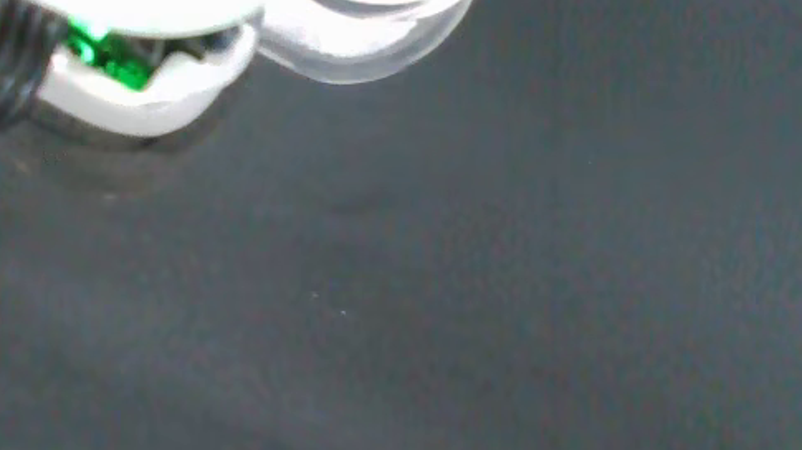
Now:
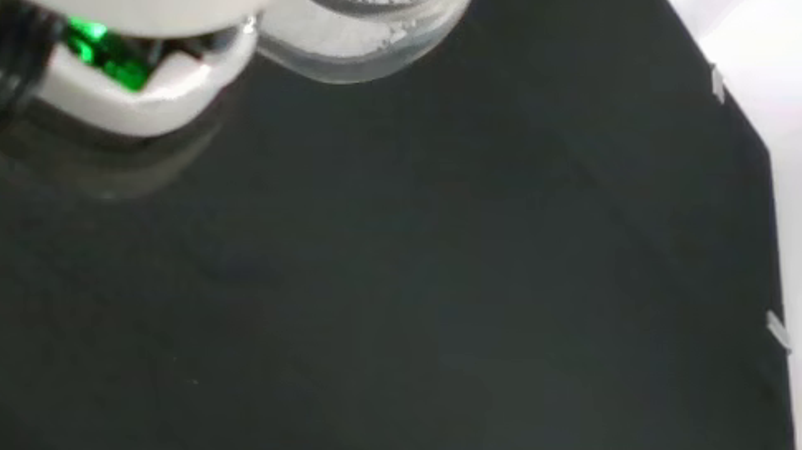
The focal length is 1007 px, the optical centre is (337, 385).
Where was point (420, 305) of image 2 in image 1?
[580, 178]
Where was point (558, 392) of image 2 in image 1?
[774, 230]
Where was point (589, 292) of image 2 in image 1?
[789, 114]
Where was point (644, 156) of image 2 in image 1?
out of view
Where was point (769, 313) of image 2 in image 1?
out of view
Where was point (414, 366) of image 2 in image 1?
[587, 242]
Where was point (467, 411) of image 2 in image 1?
[663, 274]
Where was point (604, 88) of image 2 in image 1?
out of view
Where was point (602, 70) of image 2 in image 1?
out of view
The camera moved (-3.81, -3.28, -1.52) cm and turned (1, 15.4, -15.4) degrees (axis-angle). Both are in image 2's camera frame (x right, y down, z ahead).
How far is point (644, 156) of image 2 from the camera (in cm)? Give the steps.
Match in image 1: out of view, so can't triangulate
Depth by eye ≈ 81.5 cm
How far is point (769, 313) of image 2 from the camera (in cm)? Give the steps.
Match in image 1: out of view, so can't triangulate
Depth by eye ≈ 93.2 cm
